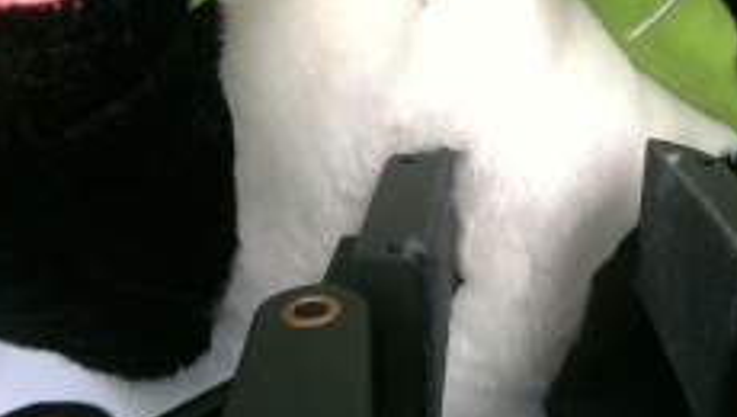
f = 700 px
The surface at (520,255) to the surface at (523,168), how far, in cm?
1.5 cm.
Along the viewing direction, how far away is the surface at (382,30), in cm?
11.3 cm.
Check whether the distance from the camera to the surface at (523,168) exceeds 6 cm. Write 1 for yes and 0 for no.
1
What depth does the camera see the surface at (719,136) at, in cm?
12.2 cm.
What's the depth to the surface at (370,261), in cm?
7.3 cm.
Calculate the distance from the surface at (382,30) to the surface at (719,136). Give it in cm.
6.6 cm.
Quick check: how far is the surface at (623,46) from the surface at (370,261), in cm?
7.4 cm.
